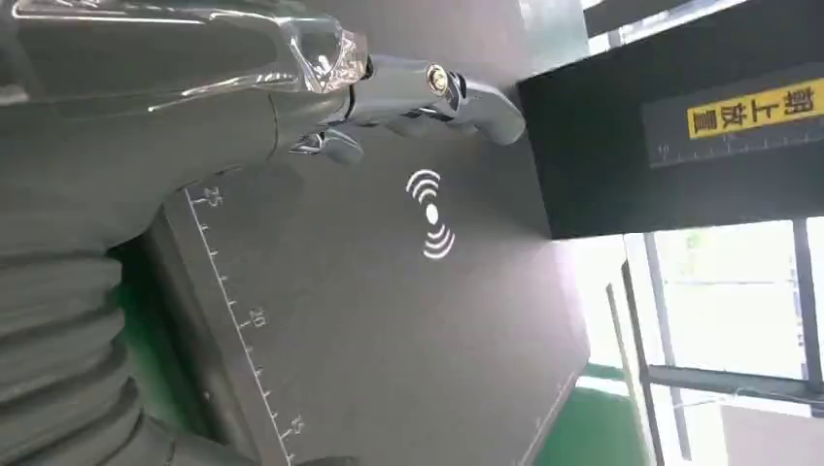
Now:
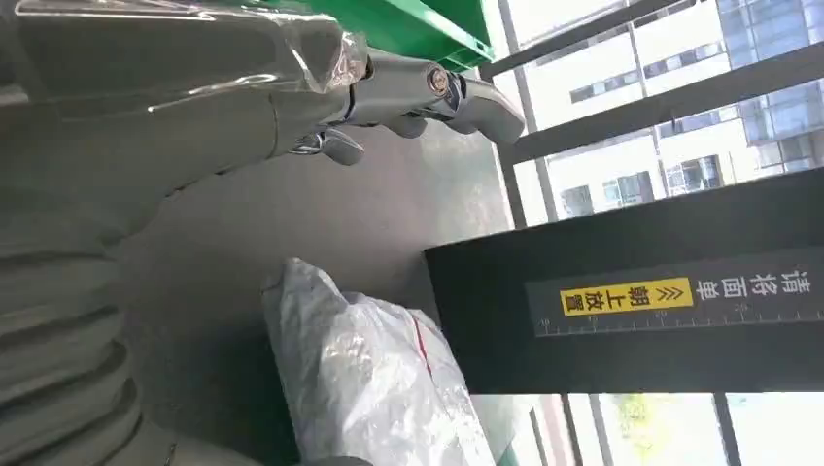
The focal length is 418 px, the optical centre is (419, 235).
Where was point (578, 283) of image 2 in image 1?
[714, 96]
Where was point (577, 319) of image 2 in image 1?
[707, 141]
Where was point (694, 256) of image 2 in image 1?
out of view
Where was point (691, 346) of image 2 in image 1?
out of view
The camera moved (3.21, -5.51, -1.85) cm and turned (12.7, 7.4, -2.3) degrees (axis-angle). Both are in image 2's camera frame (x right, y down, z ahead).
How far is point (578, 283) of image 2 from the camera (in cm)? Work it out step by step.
In image 1: (714, 96)
Lens distortion: small
Without the rotation = (714, 96) rotated by (-12.7, -7.4, 2.3) degrees = (632, 209)
Parallax in y = 209 − 283 = -74 px
Pixels from centre = 209 − 235 = -26 px
Depth = (focal length × move down − pixels from centre × move ahead) ÷ parallax = (418 × (-5.51) − (-26) × (-1.85)) ÷ (-74) = (-2303.18 − 48.1) ÷ (-74) = -2351.28 ÷ (-74) = 31.8 cm
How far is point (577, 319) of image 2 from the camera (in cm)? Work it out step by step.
In image 1: (707, 141)
Lens distortion: small
Without the rotation = (707, 141) rotated by (-12.7, -7.4, 2.3) degrees = (630, 248)
Parallax in y = 248 − 319 = -71 px
Pixels from centre = 248 − 235 = 13 px
Depth = (focal length × move down − pixels from centre × move ahead) ÷ parallax = (418 × (-5.51) − 13 × (-1.85)) ÷ (-71) = (-2303.18 − (-24.05)) ÷ (-71) = -2279.13 ÷ (-71) = 32.1 cm
